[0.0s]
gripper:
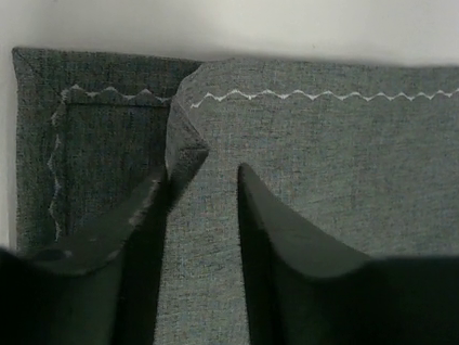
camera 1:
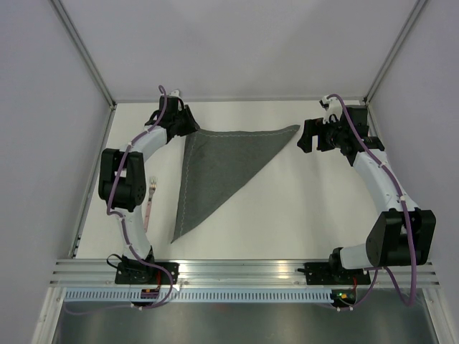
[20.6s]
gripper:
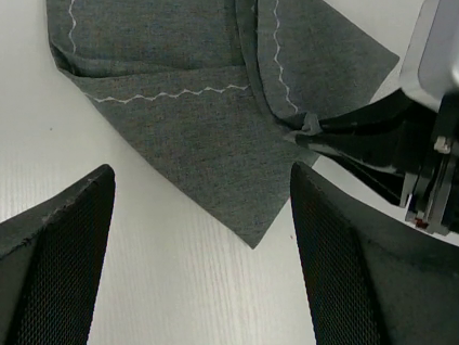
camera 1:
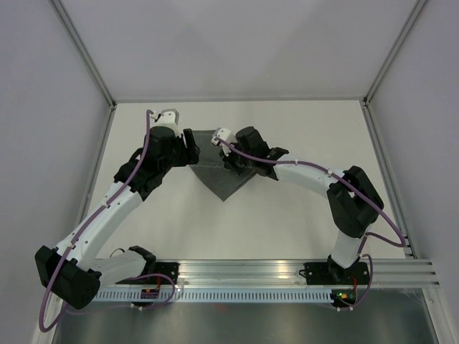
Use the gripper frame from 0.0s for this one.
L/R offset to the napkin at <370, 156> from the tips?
Right: 121mm
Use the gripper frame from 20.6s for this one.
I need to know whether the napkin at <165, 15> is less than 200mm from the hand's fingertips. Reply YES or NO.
NO
